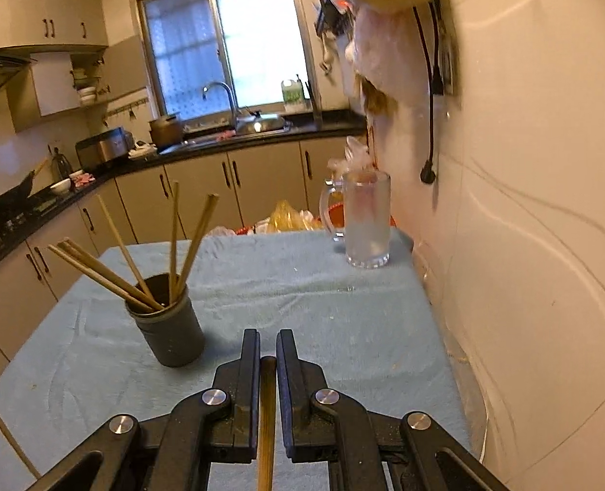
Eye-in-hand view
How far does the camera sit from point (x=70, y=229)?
~1117 mm
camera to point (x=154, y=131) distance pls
~1667 mm
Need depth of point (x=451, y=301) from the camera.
~594 mm
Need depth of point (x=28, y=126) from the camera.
~1119 mm
